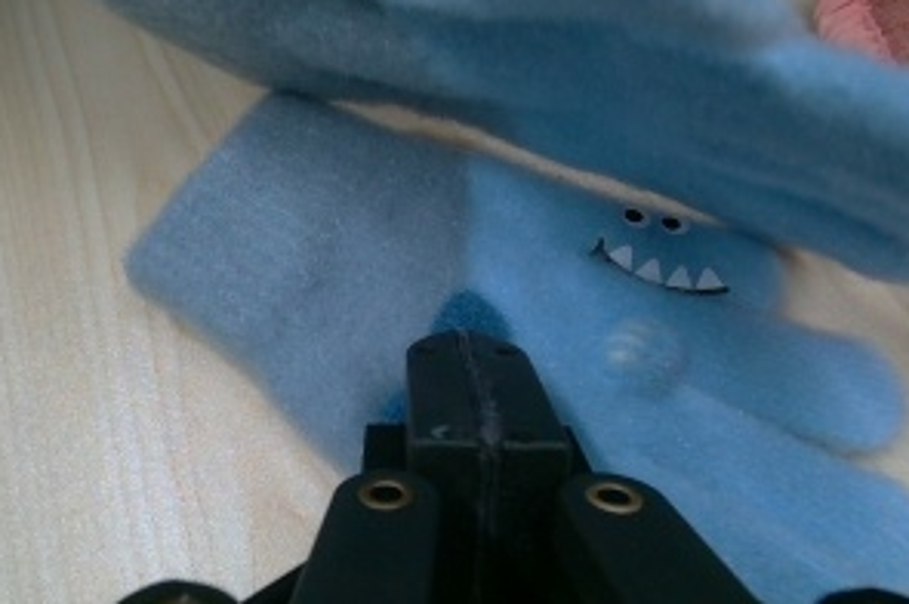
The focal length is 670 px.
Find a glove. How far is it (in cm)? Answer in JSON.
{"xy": [346, 235], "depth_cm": 12.7}
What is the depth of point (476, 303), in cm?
10.7
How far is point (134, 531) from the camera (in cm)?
11.5
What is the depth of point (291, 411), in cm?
12.2
